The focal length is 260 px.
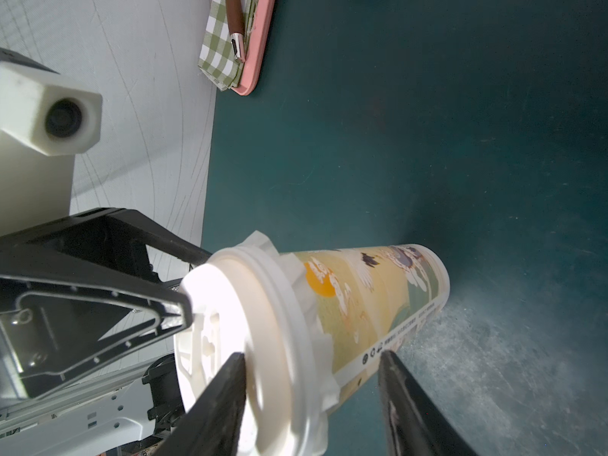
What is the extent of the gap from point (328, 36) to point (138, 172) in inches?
18.79

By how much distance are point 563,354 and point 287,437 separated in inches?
7.30

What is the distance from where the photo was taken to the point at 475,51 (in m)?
0.19

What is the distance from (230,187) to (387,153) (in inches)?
13.07

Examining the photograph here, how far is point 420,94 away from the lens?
0.727 ft

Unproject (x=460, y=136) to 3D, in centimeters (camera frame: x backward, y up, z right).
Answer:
(-20.0, 6.7, 12.3)

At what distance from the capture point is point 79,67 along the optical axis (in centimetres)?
43.9

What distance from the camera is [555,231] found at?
0.16 m

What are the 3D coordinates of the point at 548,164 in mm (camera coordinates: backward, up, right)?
(-164, 38, 158)

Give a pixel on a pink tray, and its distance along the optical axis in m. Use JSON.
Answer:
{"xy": [257, 59], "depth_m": 0.387}

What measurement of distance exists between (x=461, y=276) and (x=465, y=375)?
73 mm

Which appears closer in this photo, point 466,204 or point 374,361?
point 374,361

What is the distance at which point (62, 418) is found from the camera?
0.34m

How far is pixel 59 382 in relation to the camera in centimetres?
11.1

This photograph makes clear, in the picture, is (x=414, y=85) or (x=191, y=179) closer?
(x=414, y=85)

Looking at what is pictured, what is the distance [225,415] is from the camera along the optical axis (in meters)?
0.08

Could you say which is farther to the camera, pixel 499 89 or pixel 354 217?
pixel 354 217

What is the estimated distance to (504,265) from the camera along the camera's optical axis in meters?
0.18
